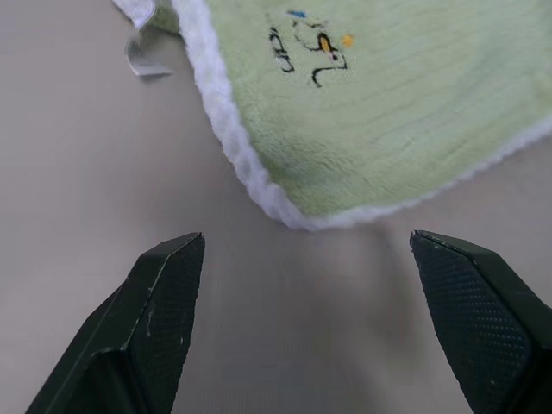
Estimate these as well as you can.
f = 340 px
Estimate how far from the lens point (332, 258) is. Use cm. 12.0
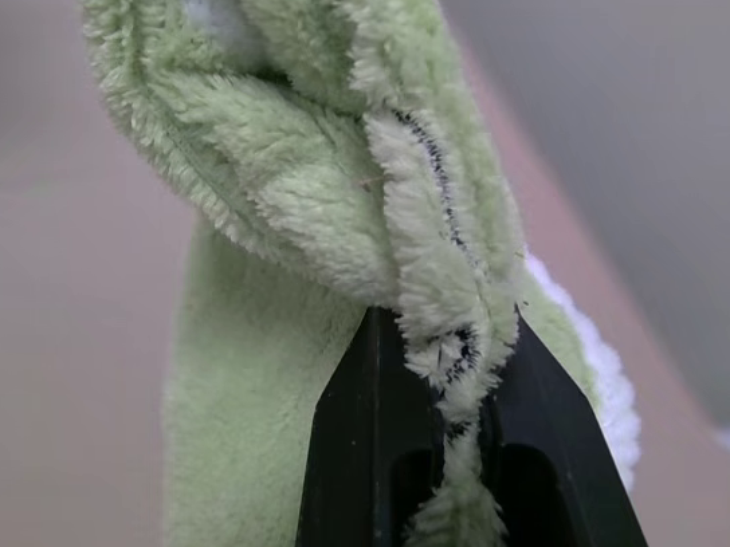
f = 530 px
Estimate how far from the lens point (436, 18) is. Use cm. 6.2
